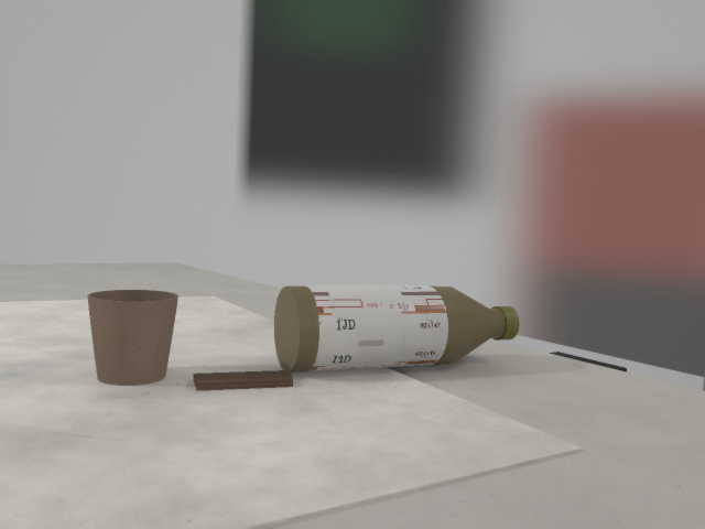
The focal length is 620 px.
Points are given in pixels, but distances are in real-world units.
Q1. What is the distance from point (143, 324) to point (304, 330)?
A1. 10.9 cm.

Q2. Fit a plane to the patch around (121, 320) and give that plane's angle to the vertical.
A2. 7 degrees.

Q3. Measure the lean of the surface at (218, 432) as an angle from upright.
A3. 90 degrees.

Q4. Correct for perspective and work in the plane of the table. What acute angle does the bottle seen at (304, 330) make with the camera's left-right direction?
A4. 23 degrees.

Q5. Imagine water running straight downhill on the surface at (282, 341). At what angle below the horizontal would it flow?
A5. 90 degrees.

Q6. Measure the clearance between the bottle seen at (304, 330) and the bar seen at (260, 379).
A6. 0.4 cm.

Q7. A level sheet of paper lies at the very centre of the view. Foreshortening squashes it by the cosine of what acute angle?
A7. 85 degrees.

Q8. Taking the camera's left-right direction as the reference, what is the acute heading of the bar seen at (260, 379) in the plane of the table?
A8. 19 degrees.

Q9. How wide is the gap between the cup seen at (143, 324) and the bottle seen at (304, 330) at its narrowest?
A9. 8.0 cm.

